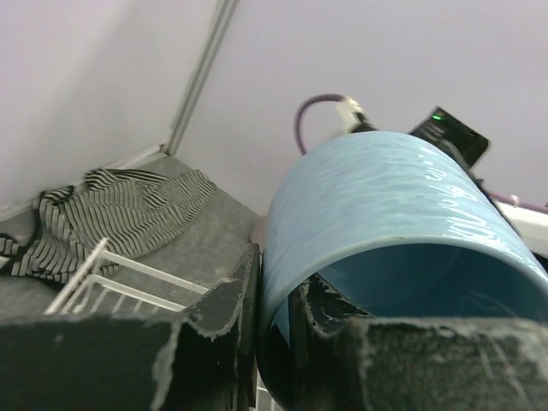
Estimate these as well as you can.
Prompt: What's farther from the viewpoint: the spot at (x=442, y=123) or the spot at (x=497, y=226)? Use a full sentence.
Response: Between the spot at (x=442, y=123) and the spot at (x=497, y=226), the greater distance from the camera belongs to the spot at (x=442, y=123).

Prompt: depth from camera for the spot at (x=273, y=120)
Tell me briefly.
Response: The depth at the spot at (x=273, y=120) is 89.0 cm.

Prompt: If I'm looking through this camera, how far away is the spot at (x=415, y=72)? Use a full sentence.
Response: From the look of it, the spot at (x=415, y=72) is 75.3 cm from the camera.

Prompt: Guess how far the spot at (x=271, y=378) is from the lens. Use a full sentence.
Response: The distance between the lens and the spot at (x=271, y=378) is 10.3 cm.

